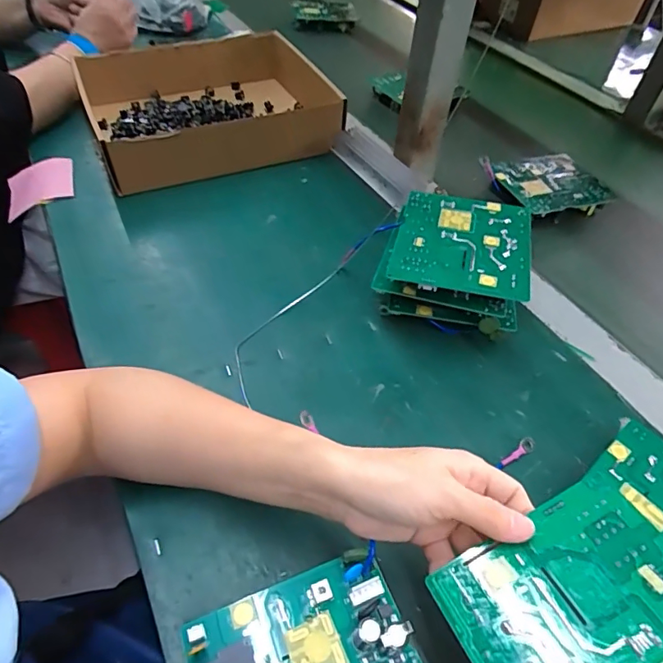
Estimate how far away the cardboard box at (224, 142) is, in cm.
65.4
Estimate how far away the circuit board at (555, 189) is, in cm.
62.0
